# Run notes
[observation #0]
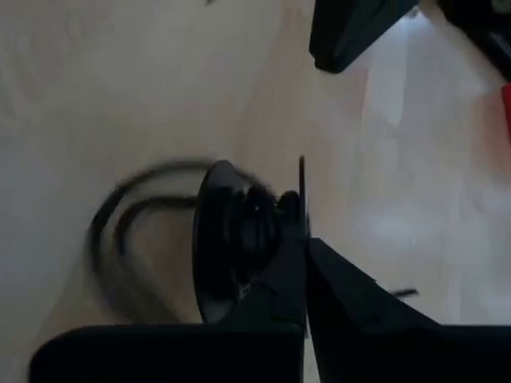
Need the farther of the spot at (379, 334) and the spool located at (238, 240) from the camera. the spool located at (238, 240)
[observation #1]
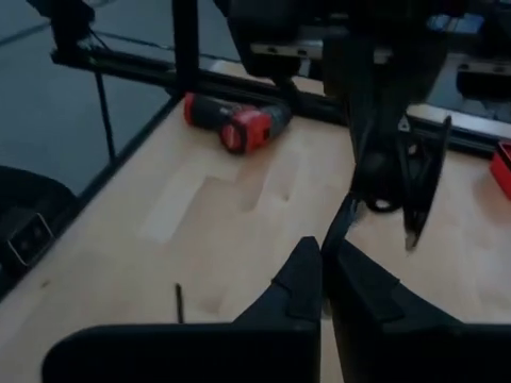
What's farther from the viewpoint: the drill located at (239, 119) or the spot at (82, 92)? the spot at (82, 92)
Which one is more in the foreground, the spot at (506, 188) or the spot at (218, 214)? the spot at (218, 214)
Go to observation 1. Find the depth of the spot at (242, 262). around 412 millimetres
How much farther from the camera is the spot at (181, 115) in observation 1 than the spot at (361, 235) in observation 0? 414 millimetres
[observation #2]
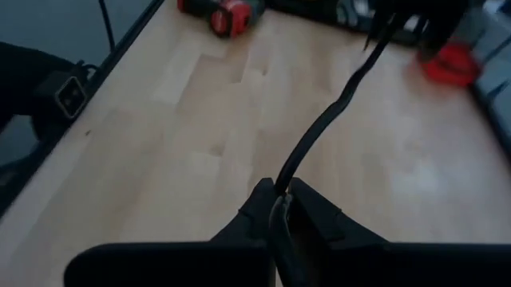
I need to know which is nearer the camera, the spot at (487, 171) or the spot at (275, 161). the spot at (275, 161)
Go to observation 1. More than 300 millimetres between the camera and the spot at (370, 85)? no
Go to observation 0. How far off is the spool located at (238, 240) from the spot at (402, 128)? around 223 millimetres
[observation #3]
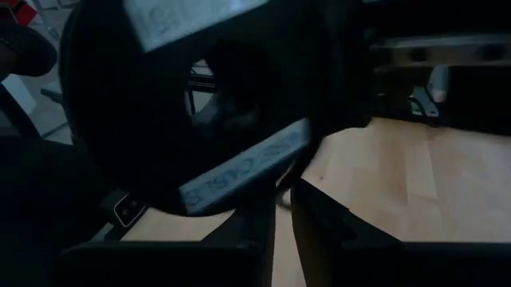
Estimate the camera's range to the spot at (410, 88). around 549 millimetres
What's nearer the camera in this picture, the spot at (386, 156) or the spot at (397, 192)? the spot at (397, 192)
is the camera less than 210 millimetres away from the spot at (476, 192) no
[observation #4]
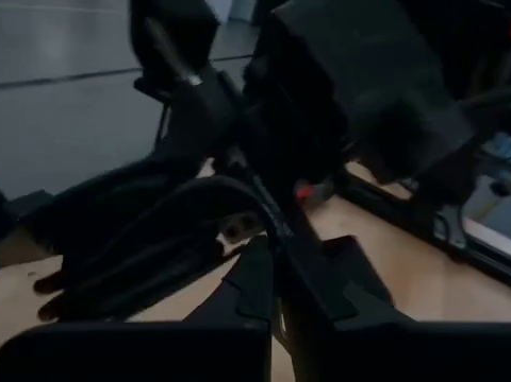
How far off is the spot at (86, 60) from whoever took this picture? around 2654 millimetres
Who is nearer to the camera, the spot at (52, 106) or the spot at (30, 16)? the spot at (52, 106)
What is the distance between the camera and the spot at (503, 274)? around 565 millimetres
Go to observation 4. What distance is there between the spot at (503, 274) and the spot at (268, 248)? around 626 millimetres
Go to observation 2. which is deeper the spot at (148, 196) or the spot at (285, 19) the spot at (285, 19)
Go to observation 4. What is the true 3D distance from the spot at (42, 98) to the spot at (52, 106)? around 114 millimetres
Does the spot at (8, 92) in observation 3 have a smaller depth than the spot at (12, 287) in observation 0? no
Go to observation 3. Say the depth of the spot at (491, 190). around 402 millimetres
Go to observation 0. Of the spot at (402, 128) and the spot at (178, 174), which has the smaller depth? the spot at (178, 174)
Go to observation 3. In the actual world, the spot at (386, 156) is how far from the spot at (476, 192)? around 138 millimetres
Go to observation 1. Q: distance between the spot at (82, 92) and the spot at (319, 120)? around 1874 millimetres
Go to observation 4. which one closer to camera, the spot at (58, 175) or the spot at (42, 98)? the spot at (58, 175)
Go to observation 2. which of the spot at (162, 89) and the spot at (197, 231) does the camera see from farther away the spot at (162, 89)
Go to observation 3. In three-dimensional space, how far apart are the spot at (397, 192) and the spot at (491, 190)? around 146 millimetres
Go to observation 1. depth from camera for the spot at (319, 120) around 673 millimetres
